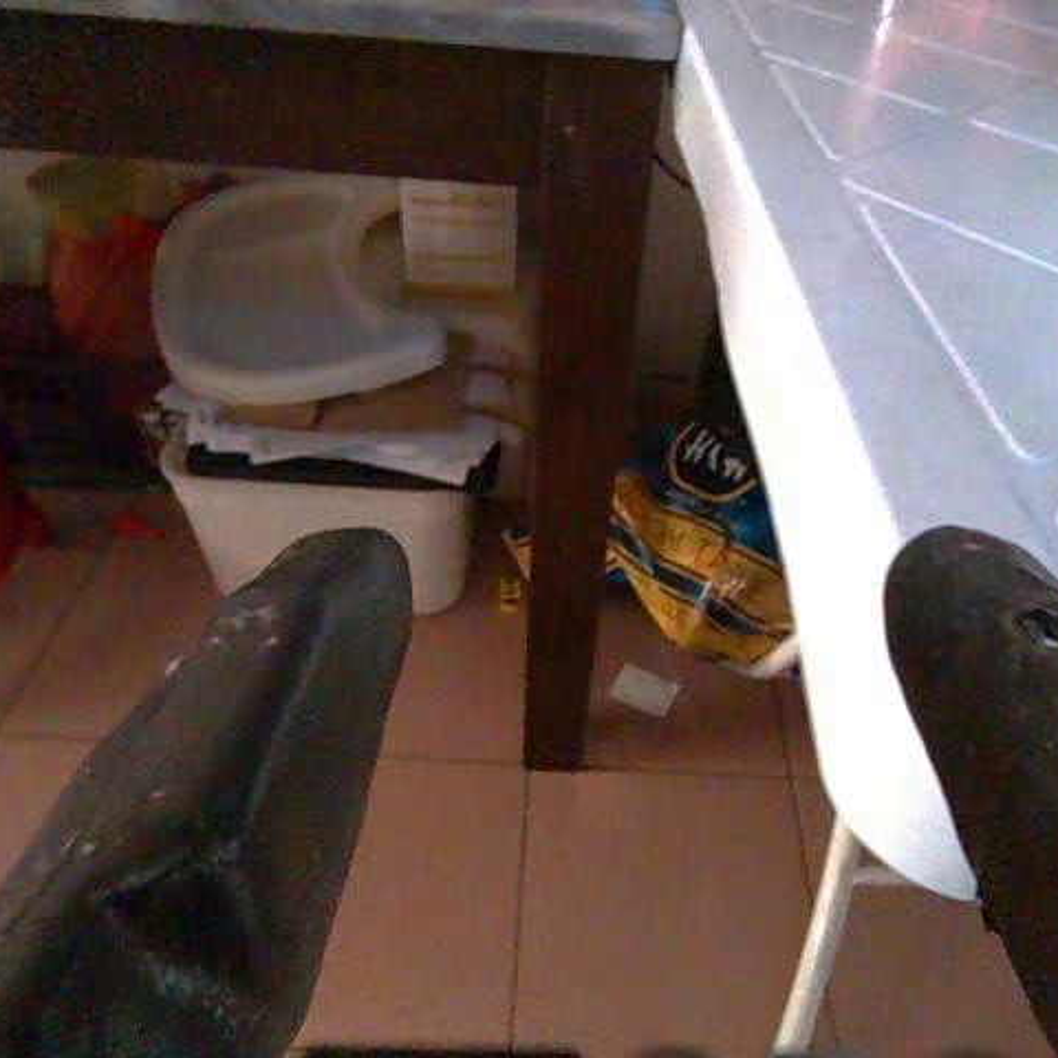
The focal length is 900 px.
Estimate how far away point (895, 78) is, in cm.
37.4
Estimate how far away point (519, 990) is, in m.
0.741
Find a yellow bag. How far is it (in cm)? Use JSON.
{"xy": [710, 554], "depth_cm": 87.2}
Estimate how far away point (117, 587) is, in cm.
96.5
